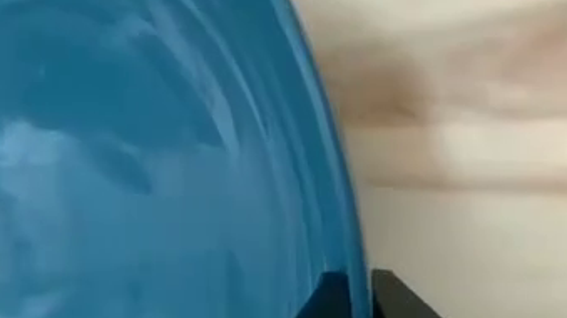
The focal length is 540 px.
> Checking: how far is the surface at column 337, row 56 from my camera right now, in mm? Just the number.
169
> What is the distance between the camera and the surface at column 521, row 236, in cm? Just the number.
14
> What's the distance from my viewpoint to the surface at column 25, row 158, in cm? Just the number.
17
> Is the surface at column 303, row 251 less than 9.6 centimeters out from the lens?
no
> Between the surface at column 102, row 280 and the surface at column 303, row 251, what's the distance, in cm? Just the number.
7
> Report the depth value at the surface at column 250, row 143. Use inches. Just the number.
5
